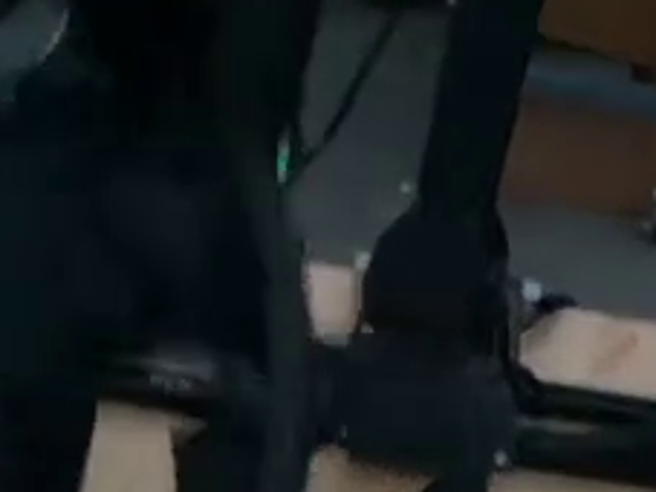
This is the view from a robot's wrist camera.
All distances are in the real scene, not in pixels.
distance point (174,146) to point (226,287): 34 millimetres.
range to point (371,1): 3624 millimetres.
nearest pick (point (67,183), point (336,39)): Point (67,183).
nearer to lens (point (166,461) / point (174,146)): Point (174,146).
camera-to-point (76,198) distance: 184 millimetres.
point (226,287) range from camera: 216 millimetres.
